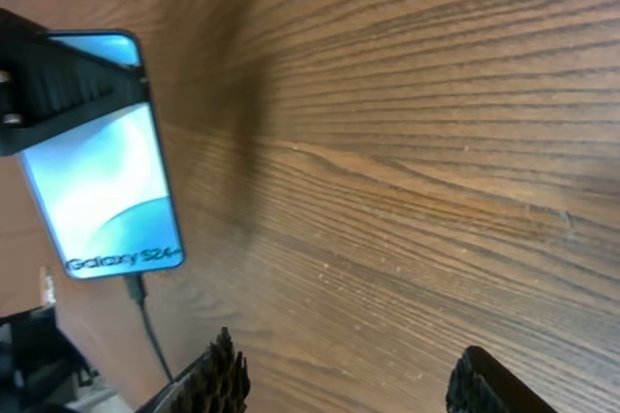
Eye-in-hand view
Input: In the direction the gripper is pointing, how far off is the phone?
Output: 172 millimetres
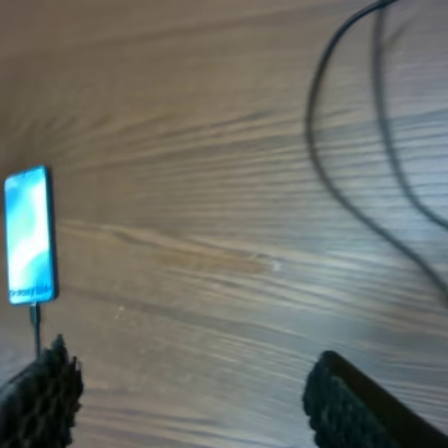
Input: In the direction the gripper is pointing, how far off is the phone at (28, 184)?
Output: 386 millimetres
